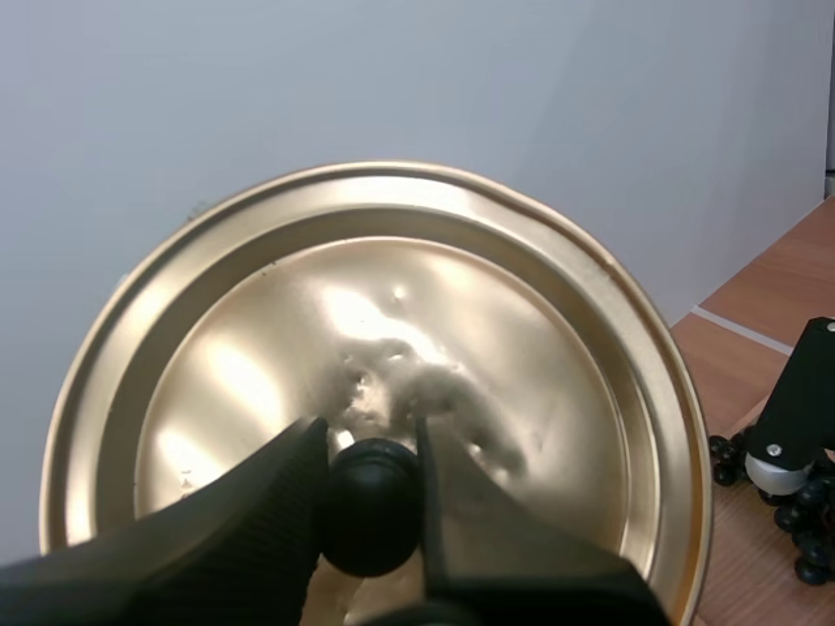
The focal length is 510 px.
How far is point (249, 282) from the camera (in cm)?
14.9
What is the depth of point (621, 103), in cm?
46.6
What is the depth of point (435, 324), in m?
0.142
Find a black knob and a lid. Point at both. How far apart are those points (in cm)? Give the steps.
Black knob: at (369, 509), depth ≈ 10.7 cm
Lid: at (355, 294), depth ≈ 14.4 cm
Gap in the image plane ≈ 4.8 cm
Depth gap = 14.4 - 10.7 = 3.7 cm
Total distance = sqrt(gap in the image plane^2 + depth gap^2) = sqrt(4.8^2 + 3.7^2) = 6.1 cm
